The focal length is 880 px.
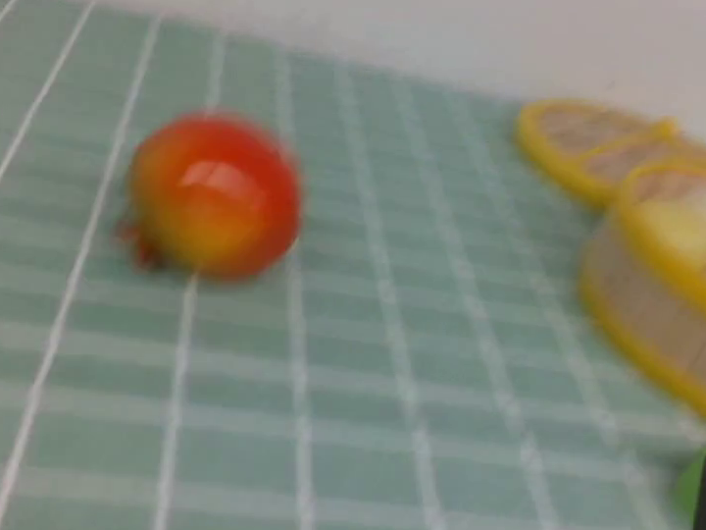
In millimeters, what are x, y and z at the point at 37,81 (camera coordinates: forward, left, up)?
(527, 179, 104)

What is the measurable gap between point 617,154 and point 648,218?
0.723 ft

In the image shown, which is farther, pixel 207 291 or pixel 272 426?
pixel 207 291

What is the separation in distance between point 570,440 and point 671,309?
8.2 cm

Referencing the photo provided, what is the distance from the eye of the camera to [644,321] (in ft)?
1.35

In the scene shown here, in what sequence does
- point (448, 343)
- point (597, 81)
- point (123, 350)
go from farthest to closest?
point (597, 81), point (448, 343), point (123, 350)

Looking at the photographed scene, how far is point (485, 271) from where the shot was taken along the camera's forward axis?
18.93 inches

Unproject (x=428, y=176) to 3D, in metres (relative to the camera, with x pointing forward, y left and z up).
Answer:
(0.575, -0.049, 0.058)

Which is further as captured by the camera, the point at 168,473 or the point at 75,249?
the point at 75,249

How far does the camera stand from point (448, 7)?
71.6cm

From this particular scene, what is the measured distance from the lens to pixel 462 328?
1.390 feet

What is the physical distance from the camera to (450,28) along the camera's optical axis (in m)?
0.73

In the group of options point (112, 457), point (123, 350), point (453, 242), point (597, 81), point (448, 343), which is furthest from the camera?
point (597, 81)

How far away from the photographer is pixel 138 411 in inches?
12.51

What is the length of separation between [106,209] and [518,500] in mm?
236

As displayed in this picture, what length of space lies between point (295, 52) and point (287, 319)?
0.37 meters

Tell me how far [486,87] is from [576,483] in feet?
1.56

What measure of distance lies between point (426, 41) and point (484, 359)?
39.5cm

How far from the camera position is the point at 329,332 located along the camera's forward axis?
391 millimetres

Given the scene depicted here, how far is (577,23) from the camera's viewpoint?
0.74m

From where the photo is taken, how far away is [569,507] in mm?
331

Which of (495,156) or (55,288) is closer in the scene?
(55,288)

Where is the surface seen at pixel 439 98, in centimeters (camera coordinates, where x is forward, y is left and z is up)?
(71.5, -7.0, 13.4)
